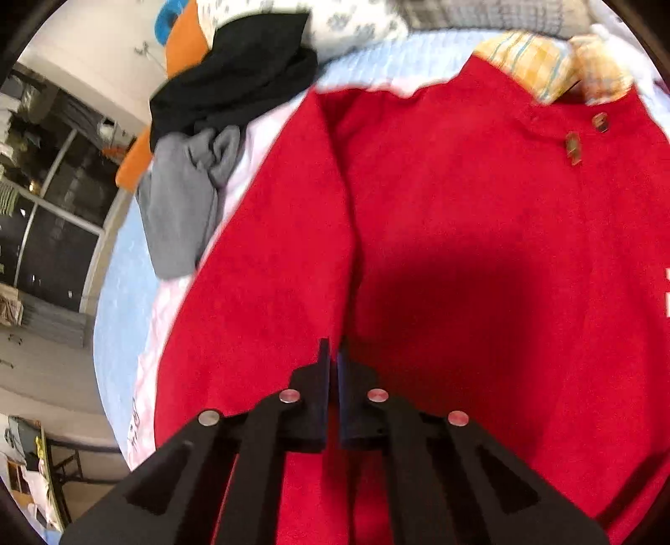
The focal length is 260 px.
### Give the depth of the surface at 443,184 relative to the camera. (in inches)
5.6 inches

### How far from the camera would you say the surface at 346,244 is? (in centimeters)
15.6 centimeters

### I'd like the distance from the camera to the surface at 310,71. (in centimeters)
30.9 centimeters

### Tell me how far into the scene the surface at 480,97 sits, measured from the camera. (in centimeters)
14.4 centimeters

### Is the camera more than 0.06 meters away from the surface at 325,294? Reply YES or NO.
YES

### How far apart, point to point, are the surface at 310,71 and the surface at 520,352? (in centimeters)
44.1 centimeters

